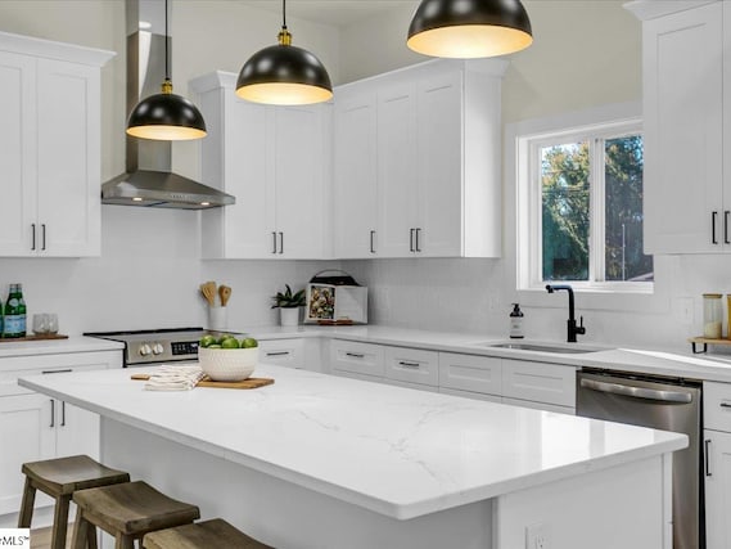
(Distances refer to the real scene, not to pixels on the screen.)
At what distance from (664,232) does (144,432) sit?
2422 mm

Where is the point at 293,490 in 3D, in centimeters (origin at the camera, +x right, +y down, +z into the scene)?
(-20, 61, 230)

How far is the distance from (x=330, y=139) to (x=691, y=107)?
9.05ft

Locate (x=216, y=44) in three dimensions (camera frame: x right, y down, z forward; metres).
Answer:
(-1.02, -1.58, 5.59)

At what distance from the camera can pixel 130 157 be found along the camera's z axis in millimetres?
4995

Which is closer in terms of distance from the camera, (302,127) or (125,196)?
(125,196)

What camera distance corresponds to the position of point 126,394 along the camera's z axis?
2.85 metres

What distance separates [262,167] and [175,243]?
767 millimetres

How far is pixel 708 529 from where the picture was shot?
328cm

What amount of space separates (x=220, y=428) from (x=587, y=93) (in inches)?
125

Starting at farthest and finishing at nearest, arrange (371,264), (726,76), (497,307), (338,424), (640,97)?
(371,264)
(497,307)
(640,97)
(726,76)
(338,424)

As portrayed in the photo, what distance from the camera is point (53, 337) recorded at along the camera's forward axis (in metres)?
4.68

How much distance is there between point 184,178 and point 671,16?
2.91 metres

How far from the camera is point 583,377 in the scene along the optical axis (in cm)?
368

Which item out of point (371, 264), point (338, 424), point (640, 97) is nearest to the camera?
point (338, 424)

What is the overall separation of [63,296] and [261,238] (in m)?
1.29

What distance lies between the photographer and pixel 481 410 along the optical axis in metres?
2.48

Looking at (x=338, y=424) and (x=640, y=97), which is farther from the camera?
(x=640, y=97)

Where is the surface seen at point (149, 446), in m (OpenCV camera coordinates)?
(-0.81, 0.64, 3.05)

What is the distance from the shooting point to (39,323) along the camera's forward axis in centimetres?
473

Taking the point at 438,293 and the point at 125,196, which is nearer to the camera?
the point at 125,196

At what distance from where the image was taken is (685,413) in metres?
3.28

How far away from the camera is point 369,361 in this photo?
195 inches
